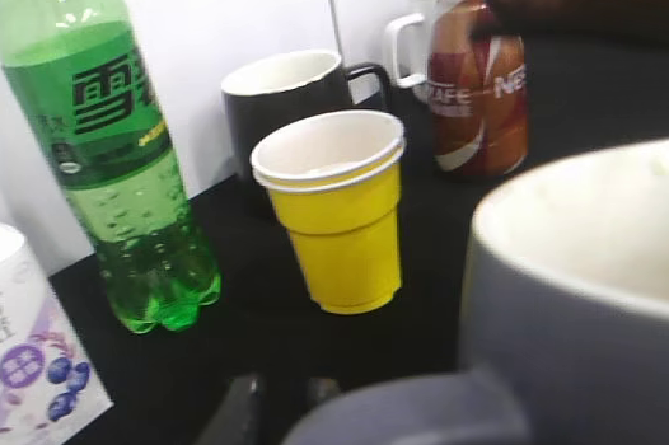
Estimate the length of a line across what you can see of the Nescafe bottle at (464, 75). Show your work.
True size ≈ 5.6 cm
Edges: (429, 75), (525, 75)
Apparent size = 525 - 429 = 96 px
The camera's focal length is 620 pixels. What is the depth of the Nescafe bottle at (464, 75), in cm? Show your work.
Distance = focal length · true size / apparent size = 620 · 5.6 / 96 = 36.2 cm
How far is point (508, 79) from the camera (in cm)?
37.1
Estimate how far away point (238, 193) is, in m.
0.45
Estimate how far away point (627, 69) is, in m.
0.48
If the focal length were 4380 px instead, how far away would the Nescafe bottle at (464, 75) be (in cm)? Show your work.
Distance = focal length · true size / apparent size = 4380 · 5.6 / 96 = 255.5 cm
